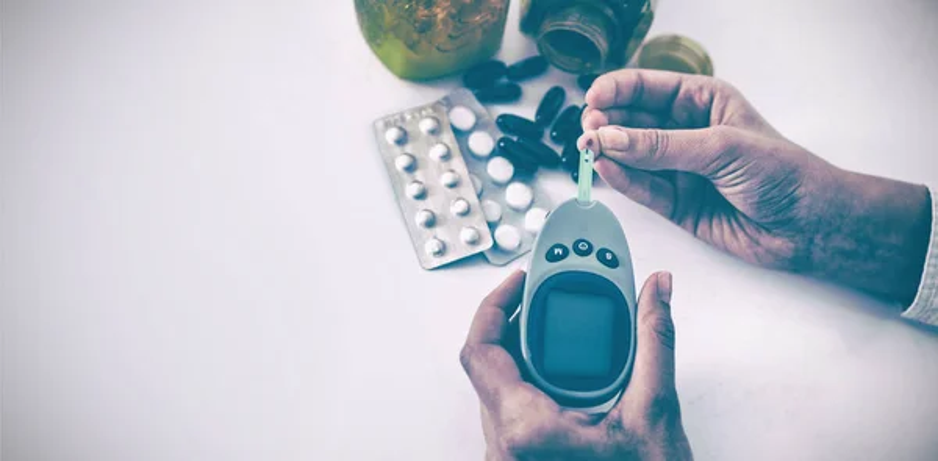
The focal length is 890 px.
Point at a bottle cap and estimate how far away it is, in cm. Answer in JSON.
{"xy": [674, 55], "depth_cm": 52.6}
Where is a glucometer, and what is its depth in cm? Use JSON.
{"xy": [579, 303], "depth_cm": 39.4}
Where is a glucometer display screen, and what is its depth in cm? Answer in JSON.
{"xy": [579, 335], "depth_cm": 38.7}
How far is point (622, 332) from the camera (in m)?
0.392
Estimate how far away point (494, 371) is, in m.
0.399
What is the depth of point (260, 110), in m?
0.506
